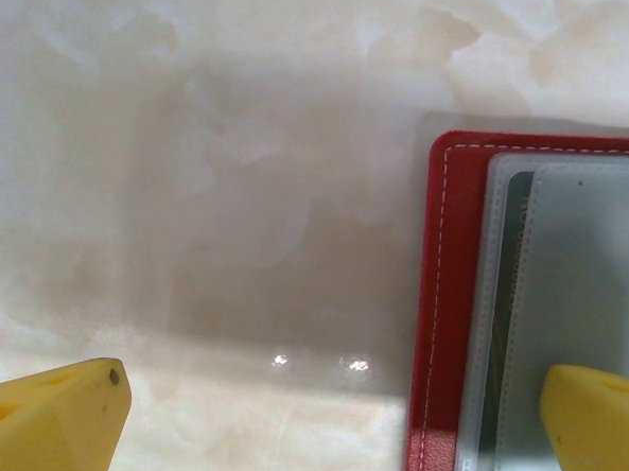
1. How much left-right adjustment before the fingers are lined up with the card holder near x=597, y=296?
Right by 0.056 m
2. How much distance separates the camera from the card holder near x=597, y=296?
Around 0.088 m
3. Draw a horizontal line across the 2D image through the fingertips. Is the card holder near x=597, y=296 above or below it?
Above
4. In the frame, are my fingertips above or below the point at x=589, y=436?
Above
